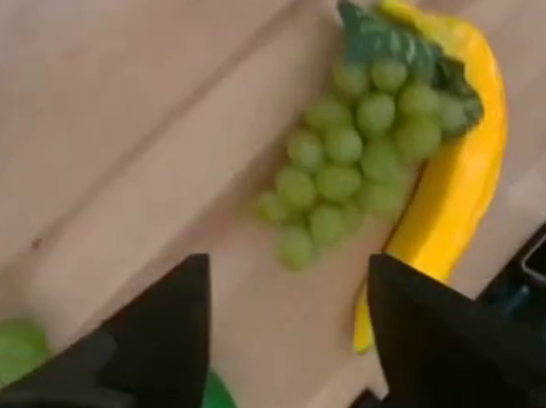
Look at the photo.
In the wrist camera frame, the gripper points at the lime by going down.
Looking down the gripper's axis, the fingertips are behind the lime by 0.088 metres.
To center on the lime, the arm must translate left.
